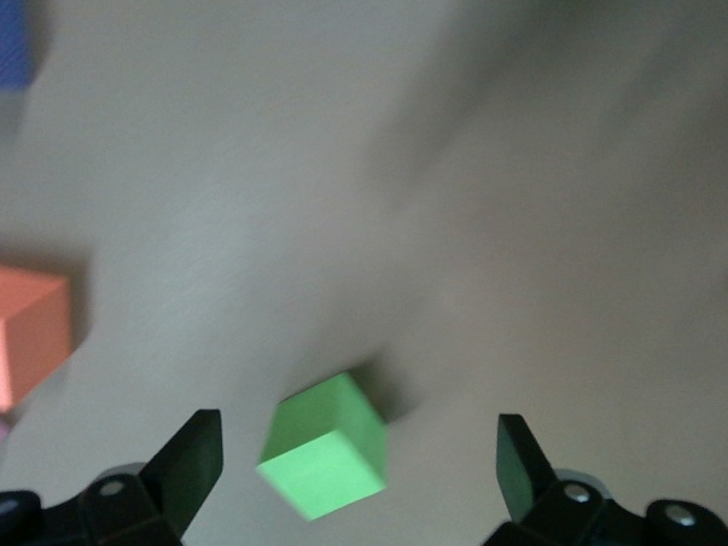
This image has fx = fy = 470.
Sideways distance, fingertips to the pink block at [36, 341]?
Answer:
22.0 cm to the left.
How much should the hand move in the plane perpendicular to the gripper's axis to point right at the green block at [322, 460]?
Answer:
3.3 cm to the left / 7.8 cm down.
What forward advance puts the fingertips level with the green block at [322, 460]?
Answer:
13.0 cm.
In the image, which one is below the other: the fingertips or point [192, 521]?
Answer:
Point [192, 521].
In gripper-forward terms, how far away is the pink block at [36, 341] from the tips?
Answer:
13.7 cm.
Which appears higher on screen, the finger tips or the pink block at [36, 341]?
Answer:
The pink block at [36, 341].
